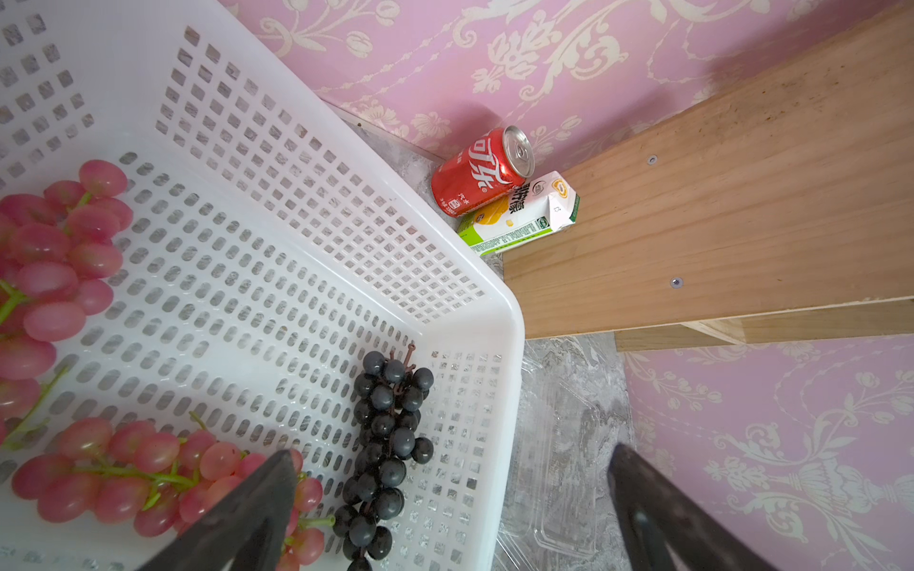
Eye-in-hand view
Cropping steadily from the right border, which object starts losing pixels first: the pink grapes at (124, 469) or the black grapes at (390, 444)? the black grapes
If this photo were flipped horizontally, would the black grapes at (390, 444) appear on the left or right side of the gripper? right
